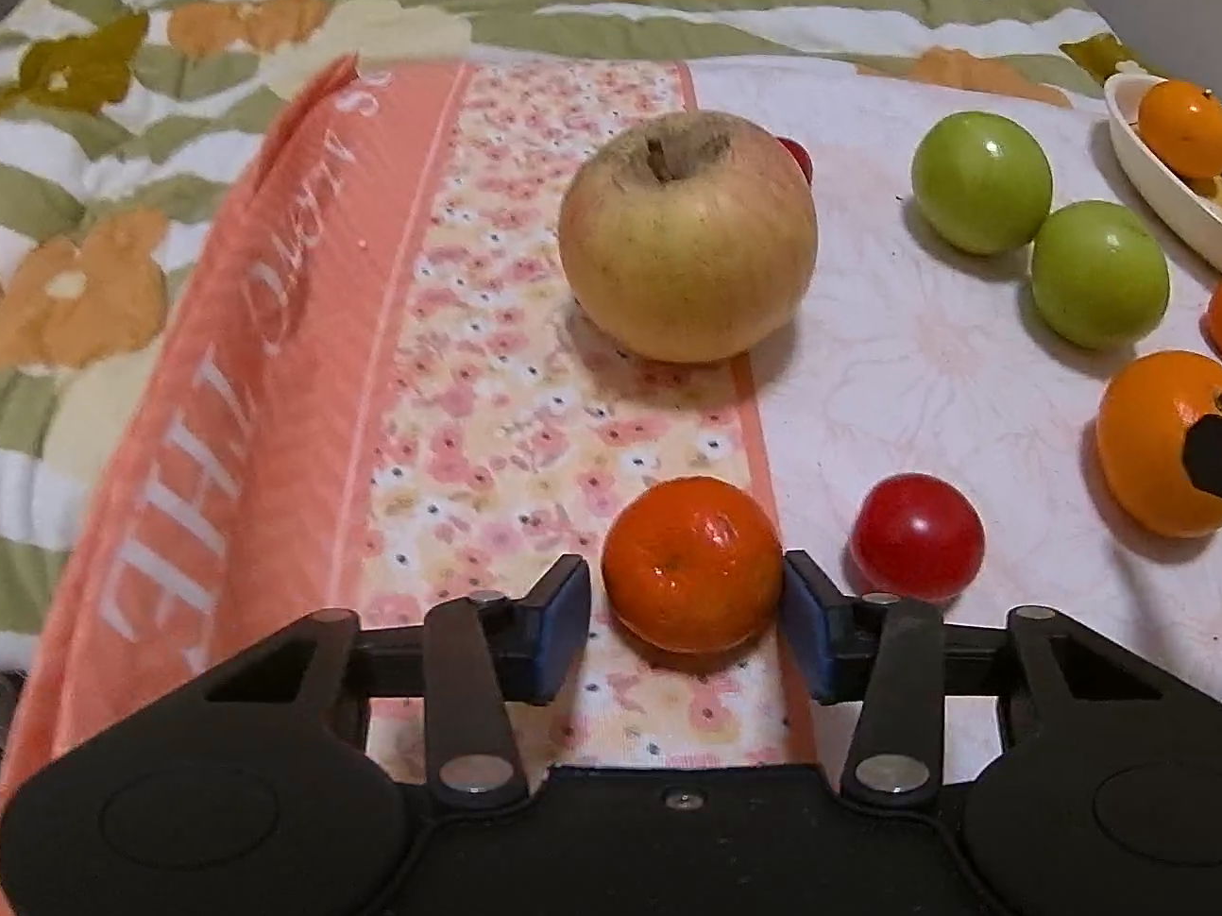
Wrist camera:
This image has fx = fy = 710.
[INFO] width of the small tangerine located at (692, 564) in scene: 0.04 m
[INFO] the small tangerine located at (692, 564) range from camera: 0.14 m
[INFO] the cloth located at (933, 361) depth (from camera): 0.22 m
